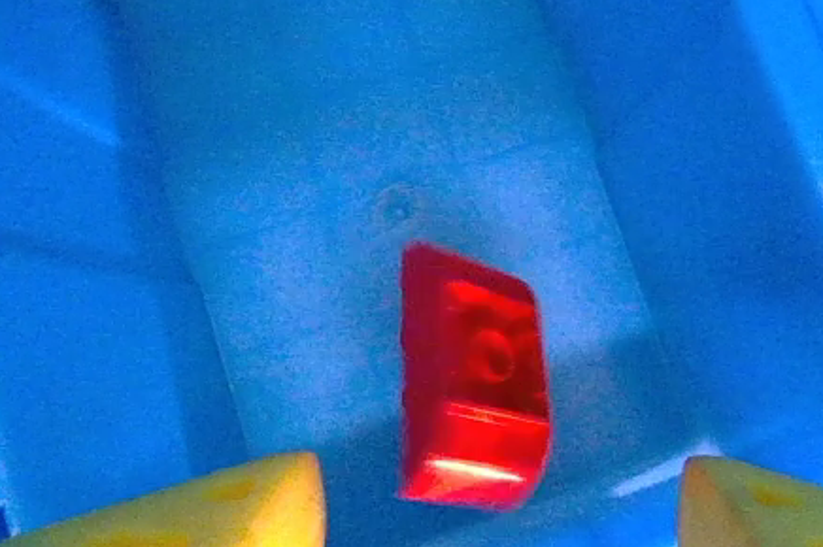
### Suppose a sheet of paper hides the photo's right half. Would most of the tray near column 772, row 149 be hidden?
yes

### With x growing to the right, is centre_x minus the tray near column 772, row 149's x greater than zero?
no

